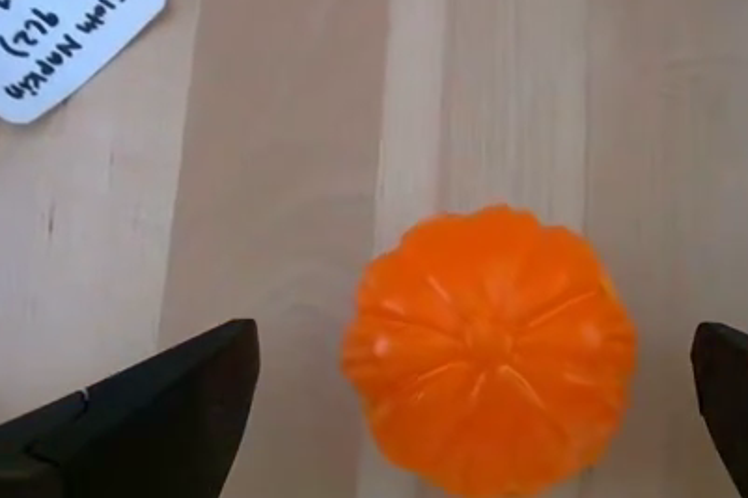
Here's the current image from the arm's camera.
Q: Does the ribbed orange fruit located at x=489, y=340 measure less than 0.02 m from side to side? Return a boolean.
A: false
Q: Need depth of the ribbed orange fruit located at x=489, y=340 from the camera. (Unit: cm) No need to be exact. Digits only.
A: 9
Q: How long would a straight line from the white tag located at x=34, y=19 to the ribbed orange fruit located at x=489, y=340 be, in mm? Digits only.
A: 132
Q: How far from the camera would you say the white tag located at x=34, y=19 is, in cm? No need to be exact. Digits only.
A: 14
